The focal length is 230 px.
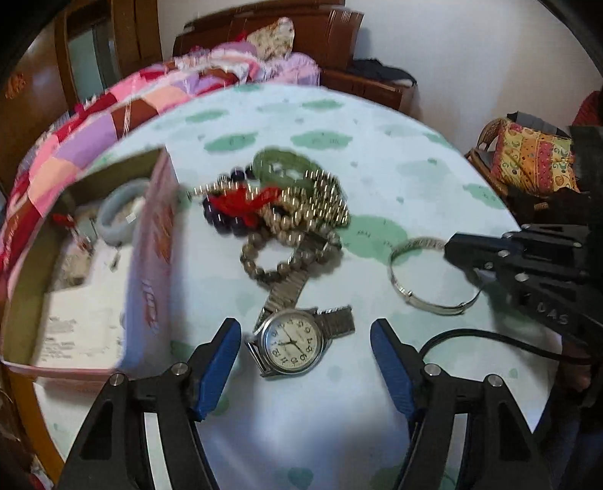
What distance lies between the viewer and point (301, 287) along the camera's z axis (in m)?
0.141

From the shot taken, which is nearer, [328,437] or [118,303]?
[328,437]

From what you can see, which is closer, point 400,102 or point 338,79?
point 400,102

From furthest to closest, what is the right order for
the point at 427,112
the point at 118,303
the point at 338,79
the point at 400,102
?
the point at 427,112
the point at 338,79
the point at 400,102
the point at 118,303

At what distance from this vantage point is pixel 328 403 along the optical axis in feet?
0.324

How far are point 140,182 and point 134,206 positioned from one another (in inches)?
1.00

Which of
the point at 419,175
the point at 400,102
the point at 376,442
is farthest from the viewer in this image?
the point at 400,102

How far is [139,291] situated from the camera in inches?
3.76

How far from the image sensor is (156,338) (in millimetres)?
98

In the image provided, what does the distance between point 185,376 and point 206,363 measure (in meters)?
0.011

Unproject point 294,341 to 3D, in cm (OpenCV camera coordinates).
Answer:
(-0.4, 4.9, 11.2)

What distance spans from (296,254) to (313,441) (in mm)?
109

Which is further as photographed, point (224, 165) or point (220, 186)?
point (224, 165)

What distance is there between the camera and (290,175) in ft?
0.704

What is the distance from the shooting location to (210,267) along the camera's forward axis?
0.151 metres

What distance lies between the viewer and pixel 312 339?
0.378ft

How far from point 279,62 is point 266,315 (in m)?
1.516

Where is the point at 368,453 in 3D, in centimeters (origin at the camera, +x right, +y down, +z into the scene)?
(3.4, 10.4, 7.9)

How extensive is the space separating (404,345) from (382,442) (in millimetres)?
59

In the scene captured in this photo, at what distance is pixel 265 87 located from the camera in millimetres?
378

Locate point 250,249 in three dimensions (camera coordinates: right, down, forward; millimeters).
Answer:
(-34, 3, 154)

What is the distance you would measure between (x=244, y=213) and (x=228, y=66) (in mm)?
1219

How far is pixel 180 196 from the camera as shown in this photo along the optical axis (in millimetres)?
199
